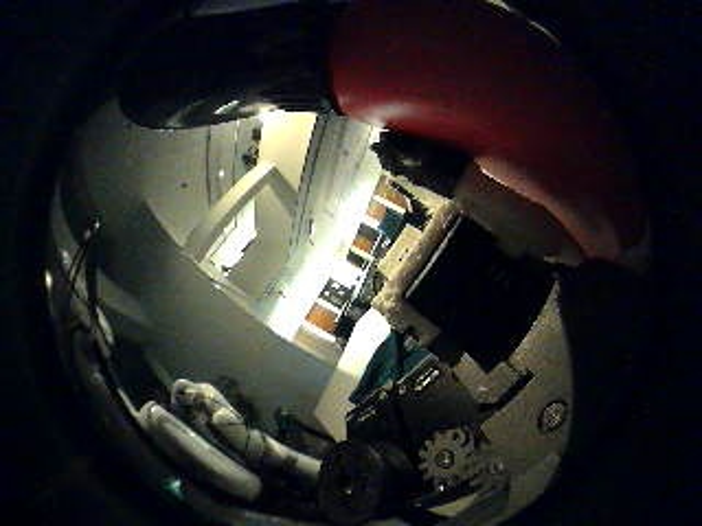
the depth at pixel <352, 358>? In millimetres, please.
933 mm
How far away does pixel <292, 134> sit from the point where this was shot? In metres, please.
3.222 m
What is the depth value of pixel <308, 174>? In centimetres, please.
390.2 cm
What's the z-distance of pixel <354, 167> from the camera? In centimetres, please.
574.3 cm
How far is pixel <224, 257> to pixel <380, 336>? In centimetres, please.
564.2 cm
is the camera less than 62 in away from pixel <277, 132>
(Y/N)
N
